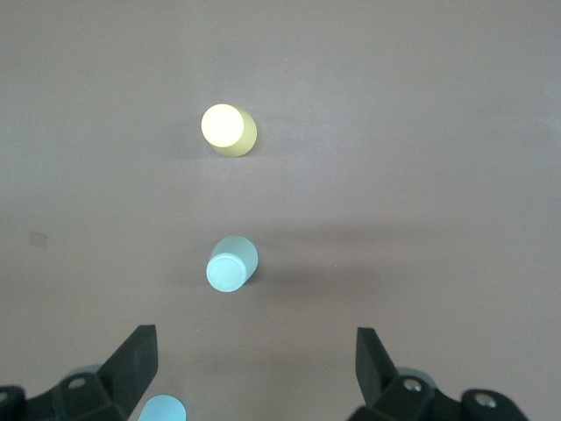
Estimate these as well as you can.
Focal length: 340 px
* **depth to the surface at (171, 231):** 54.9 centimeters
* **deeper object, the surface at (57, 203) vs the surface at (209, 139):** the surface at (57, 203)
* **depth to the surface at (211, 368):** 57.4 centimeters
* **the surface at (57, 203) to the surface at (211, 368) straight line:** 37.4 centimeters
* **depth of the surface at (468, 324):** 55.3 centimeters
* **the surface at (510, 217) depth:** 53.2 centimeters
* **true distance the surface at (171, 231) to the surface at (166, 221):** 1.9 centimeters
